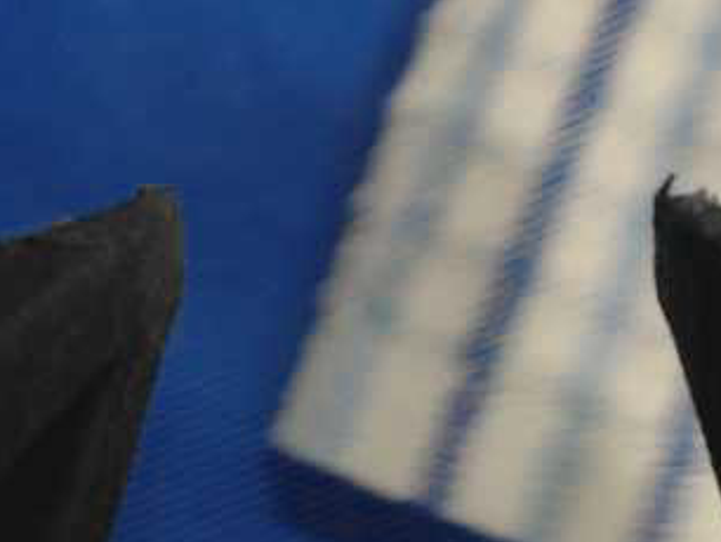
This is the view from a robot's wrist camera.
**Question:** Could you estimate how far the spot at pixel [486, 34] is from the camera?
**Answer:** Looks like 20.4 cm.

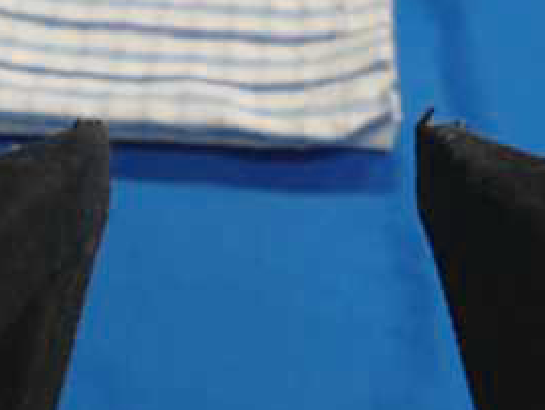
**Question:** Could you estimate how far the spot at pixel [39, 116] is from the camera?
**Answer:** Looks like 45.3 cm.

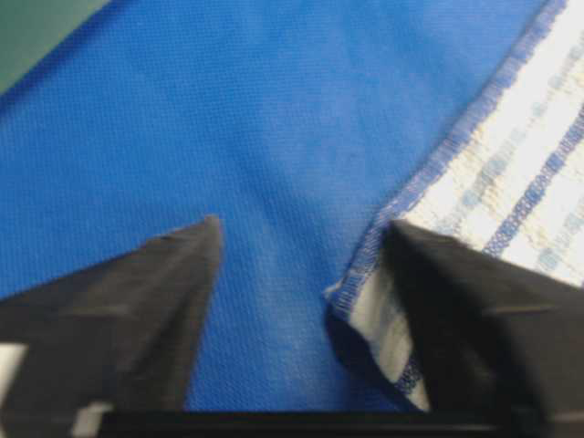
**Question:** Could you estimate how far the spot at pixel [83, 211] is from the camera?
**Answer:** Looks like 15.0 cm.

